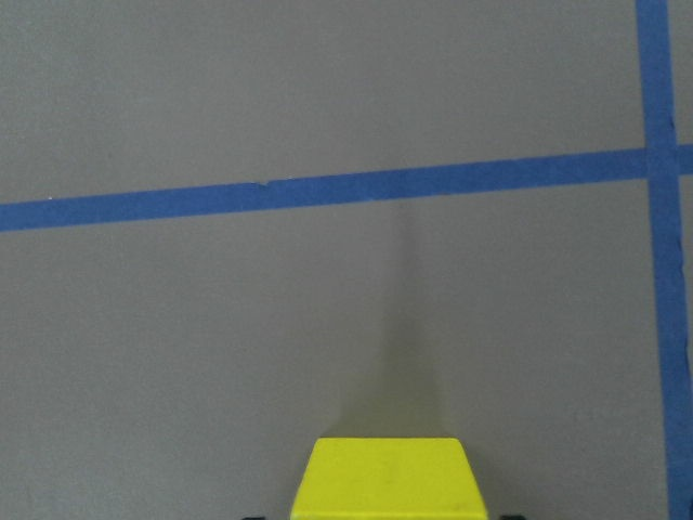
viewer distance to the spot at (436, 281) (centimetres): 17
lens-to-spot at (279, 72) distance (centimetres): 17
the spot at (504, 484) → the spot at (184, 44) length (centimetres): 19
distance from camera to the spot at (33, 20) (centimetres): 18
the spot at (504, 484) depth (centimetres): 17
